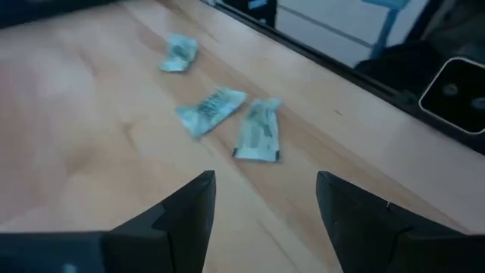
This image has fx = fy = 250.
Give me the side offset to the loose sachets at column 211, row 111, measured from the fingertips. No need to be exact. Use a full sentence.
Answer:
Compared with the fingertips, the loose sachets at column 211, row 111 sits off to the side by 0.04 m left.
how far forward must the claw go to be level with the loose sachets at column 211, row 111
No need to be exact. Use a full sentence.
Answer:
Counting only the direction the gripper points, the loose sachets at column 211, row 111 is ahead of the jaw tips by 0.09 m.
